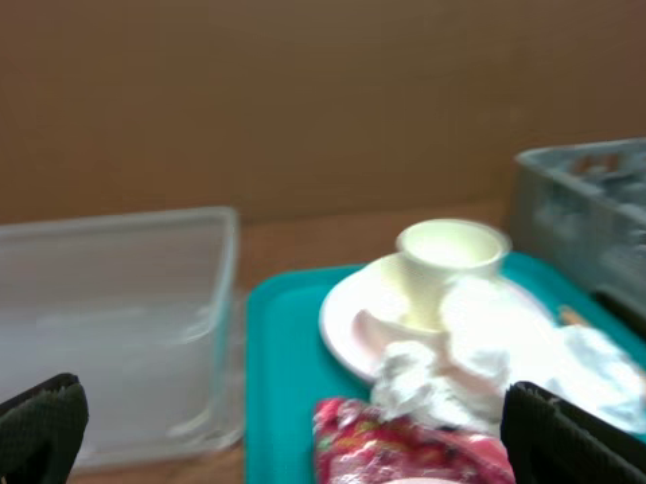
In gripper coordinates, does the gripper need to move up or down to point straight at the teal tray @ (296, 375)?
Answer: In the gripper's frame, pointing straight at the teal tray @ (296, 375) requires the gripper to move down.
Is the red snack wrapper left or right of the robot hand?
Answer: Easy: right.
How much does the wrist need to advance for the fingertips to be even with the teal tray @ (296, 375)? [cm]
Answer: 19.5 cm along the approach axis.
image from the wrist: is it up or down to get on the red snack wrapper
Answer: It has to go down to point at the red snack wrapper.
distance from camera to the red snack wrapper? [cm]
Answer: Maybe 24.8 cm.
